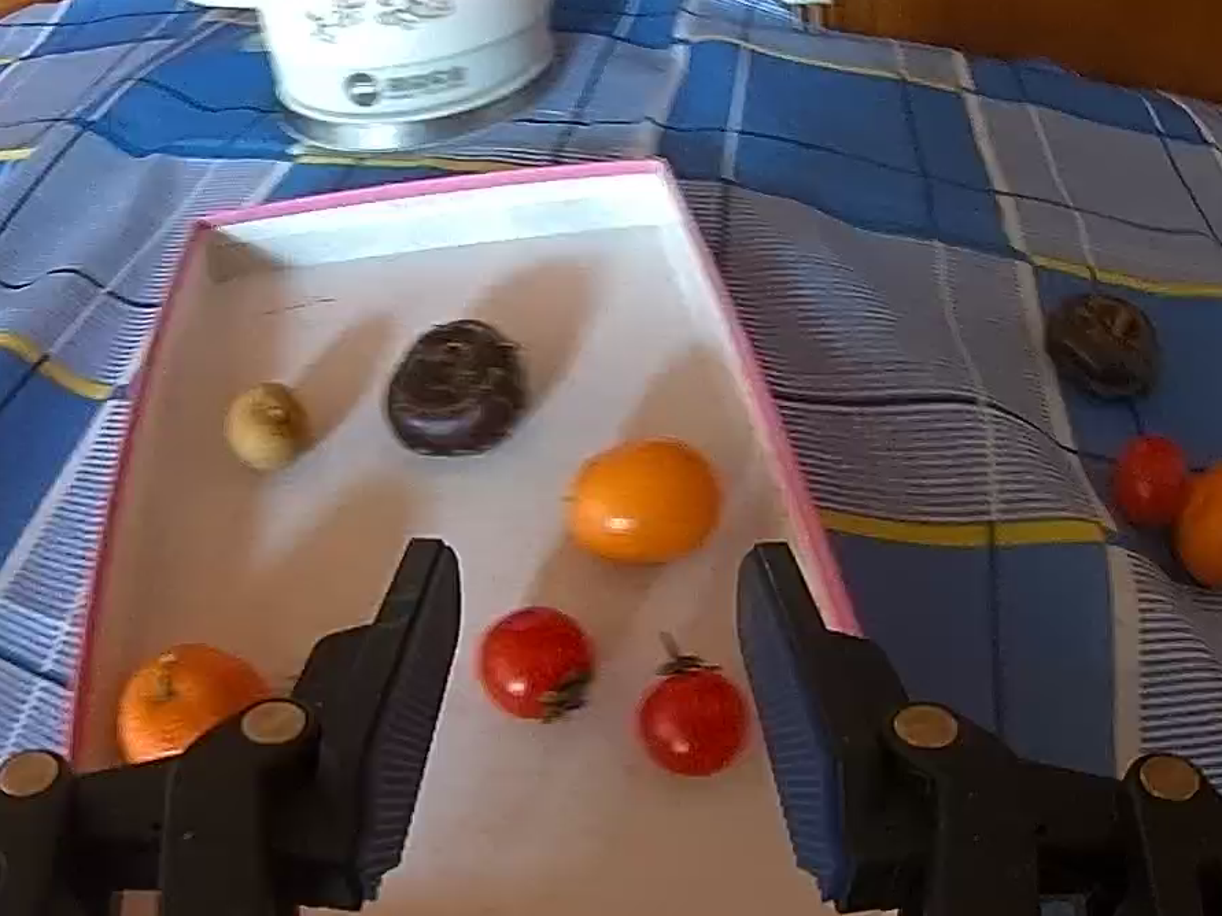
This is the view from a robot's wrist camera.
if the fingers only open to 0.015 m, is the red tomato at (535, 657) narrow enough for them? Reply YES or NO.
NO.
Judging by the photo, is the red tomato at (535, 657) more to the left or more to the right than the small yellow fruit at (269, 428)?
right
If the small yellow fruit at (269, 428) were slid to the red tomato at (535, 657), which way would it move in the image, down or up?
down
